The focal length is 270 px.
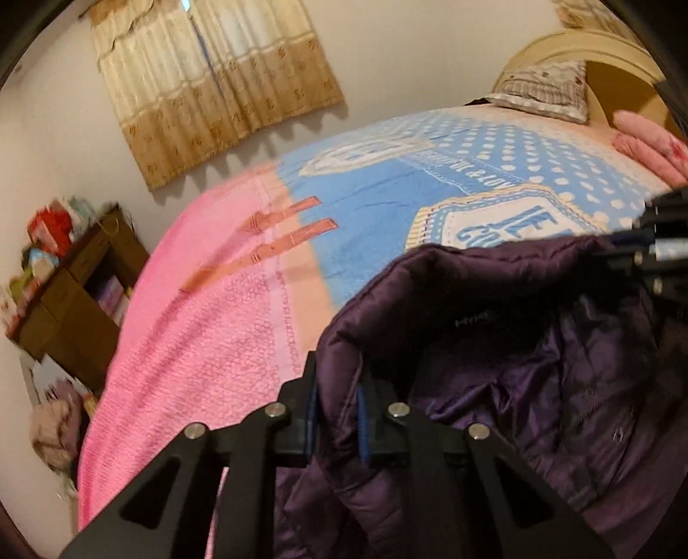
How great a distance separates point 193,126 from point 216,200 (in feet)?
3.579

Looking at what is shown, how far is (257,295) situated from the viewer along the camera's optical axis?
11.78 inches

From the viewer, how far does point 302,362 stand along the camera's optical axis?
8.48 inches

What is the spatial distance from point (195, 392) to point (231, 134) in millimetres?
1679

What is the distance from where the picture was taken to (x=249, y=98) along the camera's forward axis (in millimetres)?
1236

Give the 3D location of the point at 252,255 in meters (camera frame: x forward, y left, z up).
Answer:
(0.375, 0.124, 0.059)

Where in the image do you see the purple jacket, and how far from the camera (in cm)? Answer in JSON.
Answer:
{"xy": [495, 353], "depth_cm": 14.9}

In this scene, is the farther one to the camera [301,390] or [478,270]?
[478,270]

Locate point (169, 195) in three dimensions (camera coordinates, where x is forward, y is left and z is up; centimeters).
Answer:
(150.3, 118.6, 70.9)

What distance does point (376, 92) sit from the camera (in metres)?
1.440

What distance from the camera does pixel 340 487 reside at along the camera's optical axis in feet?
0.338

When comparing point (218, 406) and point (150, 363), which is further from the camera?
point (150, 363)

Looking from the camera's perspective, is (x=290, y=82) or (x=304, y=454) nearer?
(x=304, y=454)

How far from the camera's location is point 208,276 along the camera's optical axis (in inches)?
14.43

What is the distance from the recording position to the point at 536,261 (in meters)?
0.124

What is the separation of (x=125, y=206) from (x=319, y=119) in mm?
1552

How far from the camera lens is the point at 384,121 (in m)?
0.916

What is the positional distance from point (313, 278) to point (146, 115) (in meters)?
1.807

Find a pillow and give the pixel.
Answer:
[542, 90]
